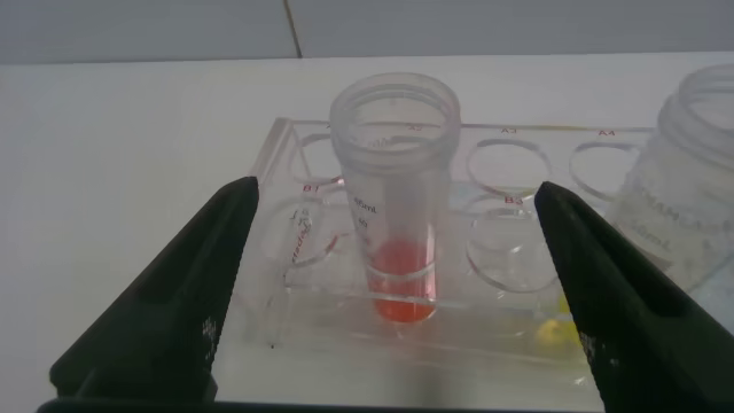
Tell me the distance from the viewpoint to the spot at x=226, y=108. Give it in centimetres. 30.8 cm
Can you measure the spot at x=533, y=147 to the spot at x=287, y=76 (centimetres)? 21.2 cm
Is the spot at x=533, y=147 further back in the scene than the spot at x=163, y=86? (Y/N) N
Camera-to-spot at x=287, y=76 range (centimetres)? 32.5 cm
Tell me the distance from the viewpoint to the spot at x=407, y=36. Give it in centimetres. 30.1 cm
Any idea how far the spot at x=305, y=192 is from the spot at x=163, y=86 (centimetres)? 20.5 cm
